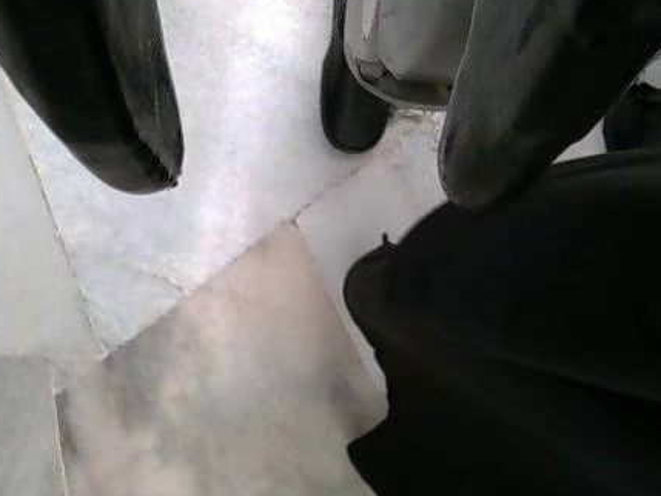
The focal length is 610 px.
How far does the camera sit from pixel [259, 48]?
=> 62.9 cm
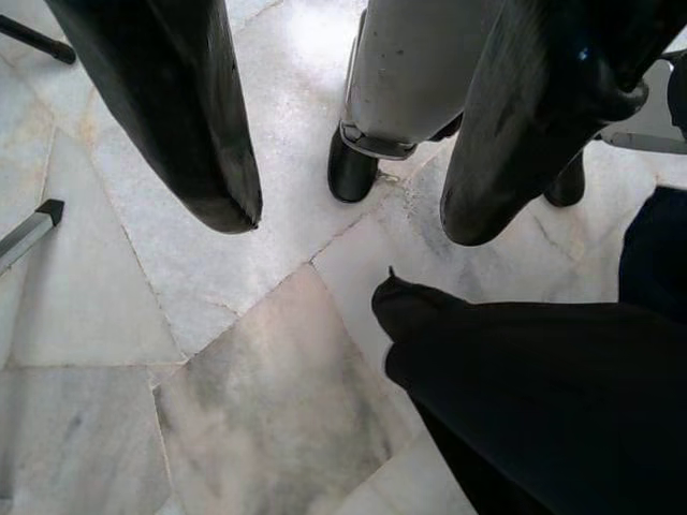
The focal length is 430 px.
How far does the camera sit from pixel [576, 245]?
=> 67.4 cm
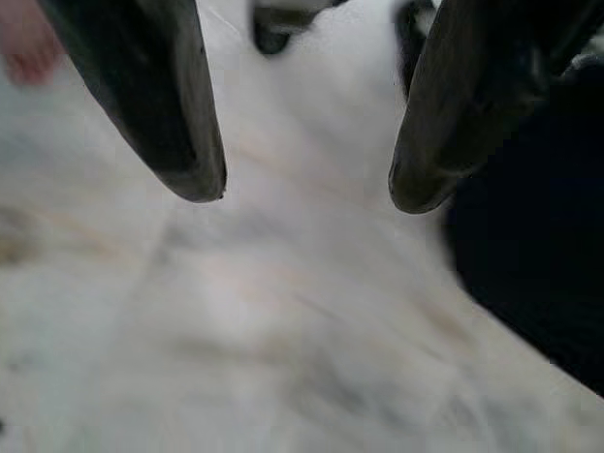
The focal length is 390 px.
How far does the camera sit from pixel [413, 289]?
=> 70.2 cm
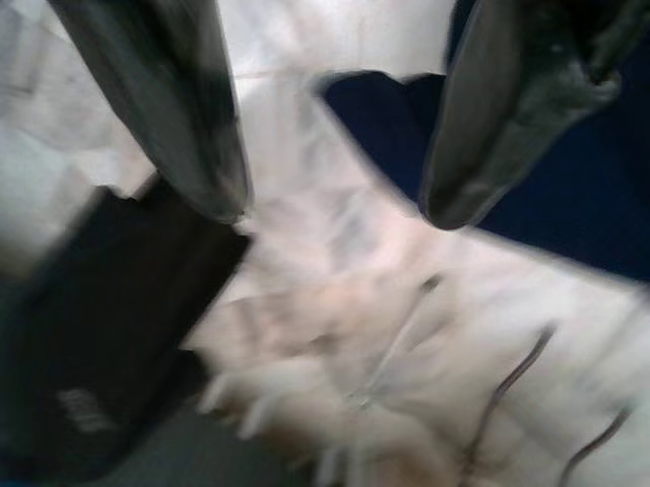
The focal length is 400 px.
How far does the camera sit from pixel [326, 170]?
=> 94.8 cm
